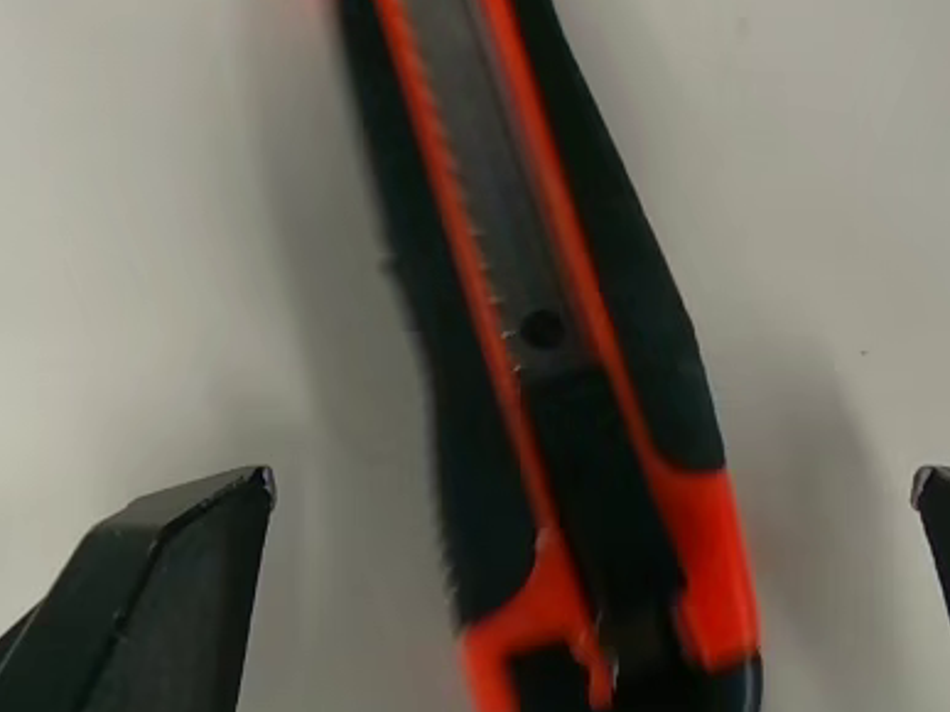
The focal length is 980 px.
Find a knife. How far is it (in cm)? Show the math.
Location: (546, 401)
Edges: (428, 366), (685, 312)
Span in the image = sqrt((685 - 428)**2 + (366 - 312)**2) = 263 px
Real span ~ 3.2 cm
Distance from the camera = focal length * real span / span in the image = 980 * 3.2 / 263 = 11.9 cm
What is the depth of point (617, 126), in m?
0.132
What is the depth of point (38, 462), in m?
0.123
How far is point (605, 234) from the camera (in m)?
0.117
